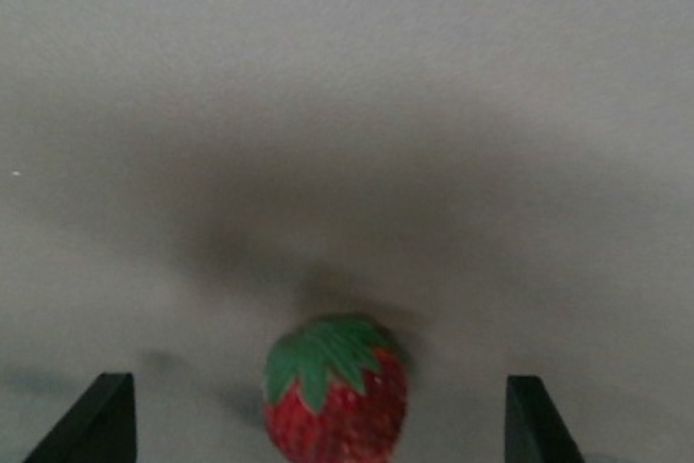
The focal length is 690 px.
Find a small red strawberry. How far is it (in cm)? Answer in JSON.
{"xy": [332, 371], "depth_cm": 14.6}
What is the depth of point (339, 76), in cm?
15.2
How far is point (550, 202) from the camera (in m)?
0.160
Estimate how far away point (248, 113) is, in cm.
15.3
